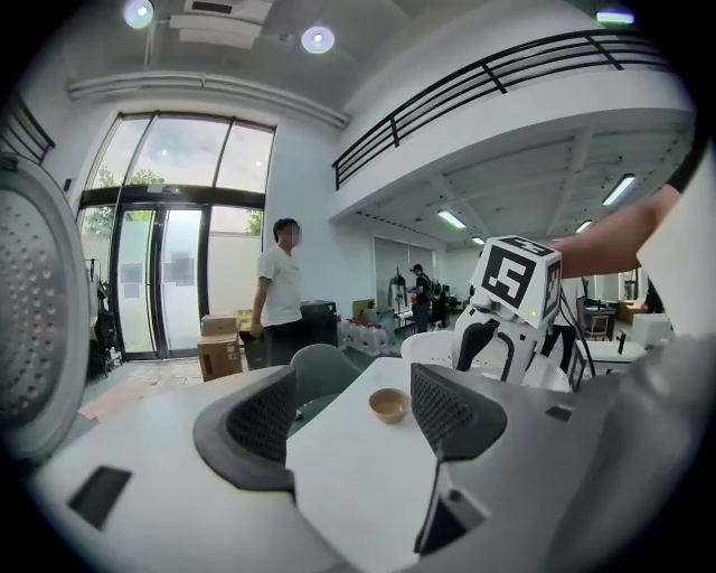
Estimate the distance between the camera and the surface at column 313, row 130. I need it in m.
3.15
Estimate the distance between the camera and the surface at column 348, row 143. I need it in m.
3.17
Estimate the distance between the camera and the small tan bowl at pixel column 389, row 404. I need it in m.
0.42
Estimate the distance between the camera and the surface at column 449, row 175. I need it in m.
2.15
Estimate the distance between the camera and the surface at column 320, row 343. I need it in m.
2.22
Estimate the distance between the camera and the surface at column 332, row 185. I need it in m.
3.42
How far do you reckon the small tan bowl at pixel column 389, row 404 is from the surface at column 236, row 162? I need it in m.
4.12
